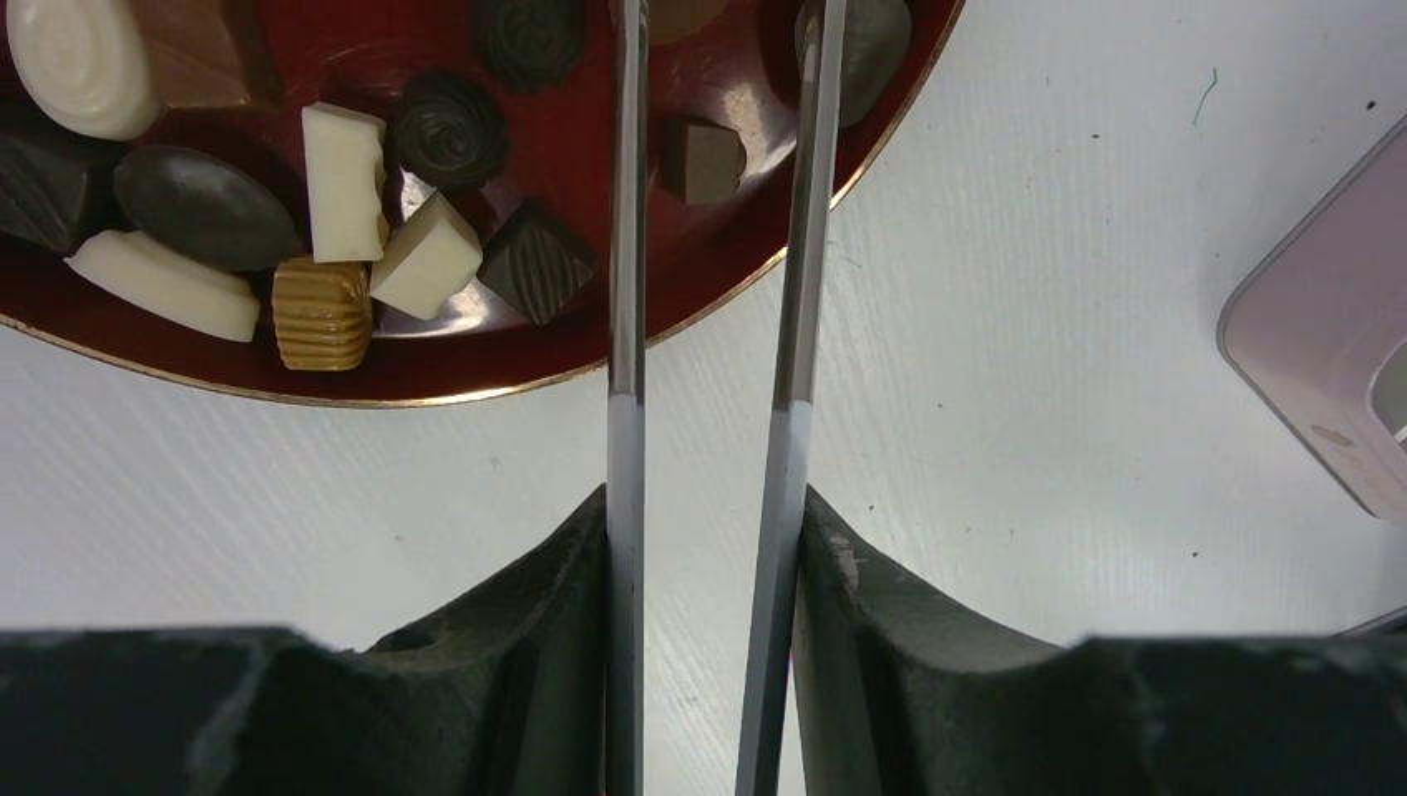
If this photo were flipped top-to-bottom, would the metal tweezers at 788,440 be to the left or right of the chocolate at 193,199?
right

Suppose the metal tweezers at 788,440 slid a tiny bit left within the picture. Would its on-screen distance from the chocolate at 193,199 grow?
no

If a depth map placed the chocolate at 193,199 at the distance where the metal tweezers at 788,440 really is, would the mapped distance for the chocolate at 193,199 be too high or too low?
too low

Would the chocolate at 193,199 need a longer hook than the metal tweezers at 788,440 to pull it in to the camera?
yes

